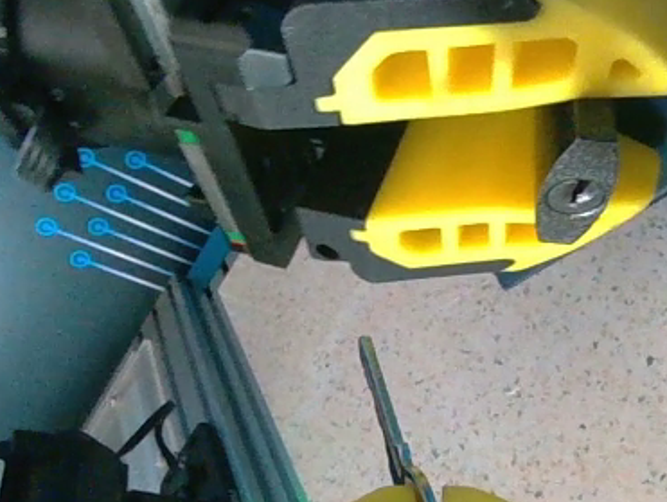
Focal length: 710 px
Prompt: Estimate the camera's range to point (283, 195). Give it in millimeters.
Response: About 154 mm.

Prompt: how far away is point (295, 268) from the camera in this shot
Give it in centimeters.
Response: Maybe 53.7 cm.

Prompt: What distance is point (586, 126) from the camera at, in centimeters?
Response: Close to 11.9 cm.

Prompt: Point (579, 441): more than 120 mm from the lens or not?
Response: yes

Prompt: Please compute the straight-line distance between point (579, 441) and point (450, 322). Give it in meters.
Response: 0.109 m

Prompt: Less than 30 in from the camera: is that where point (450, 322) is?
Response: yes

